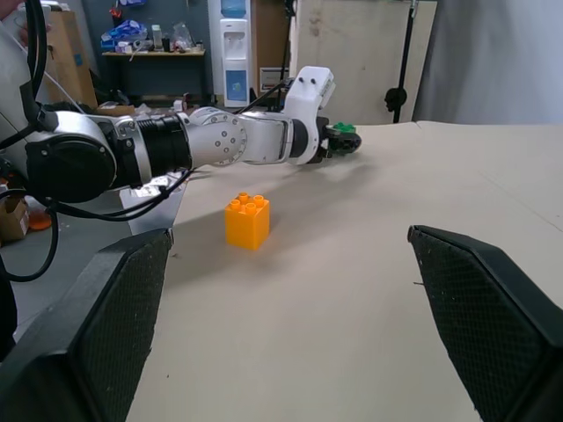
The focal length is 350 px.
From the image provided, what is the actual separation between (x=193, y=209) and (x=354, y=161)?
0.269m

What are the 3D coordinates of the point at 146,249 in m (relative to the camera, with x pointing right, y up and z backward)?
(-0.031, -0.009, -0.082)

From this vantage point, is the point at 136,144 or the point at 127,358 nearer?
the point at 127,358

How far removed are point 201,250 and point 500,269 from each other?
281mm

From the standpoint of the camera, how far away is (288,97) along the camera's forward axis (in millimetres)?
440

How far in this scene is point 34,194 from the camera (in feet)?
0.918

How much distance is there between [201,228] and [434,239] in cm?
28.8

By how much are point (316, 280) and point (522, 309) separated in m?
0.240

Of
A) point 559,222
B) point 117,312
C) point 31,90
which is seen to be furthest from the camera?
point 559,222

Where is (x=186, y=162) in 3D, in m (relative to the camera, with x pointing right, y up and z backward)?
(-0.088, 0.048, -0.348)

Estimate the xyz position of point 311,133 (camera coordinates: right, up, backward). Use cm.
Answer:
(4.5, 9.5, -42.8)

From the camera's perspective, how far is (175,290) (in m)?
0.278

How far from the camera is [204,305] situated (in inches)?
10.43

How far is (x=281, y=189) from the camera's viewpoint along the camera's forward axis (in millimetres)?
432

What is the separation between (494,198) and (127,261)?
466 millimetres

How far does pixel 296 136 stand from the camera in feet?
1.359

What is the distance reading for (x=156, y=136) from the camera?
0.328m

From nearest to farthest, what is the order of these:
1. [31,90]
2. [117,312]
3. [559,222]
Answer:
[117,312]
[31,90]
[559,222]

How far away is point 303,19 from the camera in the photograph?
1.265 meters

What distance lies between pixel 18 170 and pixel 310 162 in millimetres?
340

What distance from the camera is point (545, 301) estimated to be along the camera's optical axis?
0.204ft

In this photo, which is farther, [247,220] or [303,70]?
[303,70]

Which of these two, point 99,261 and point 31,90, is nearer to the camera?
point 99,261
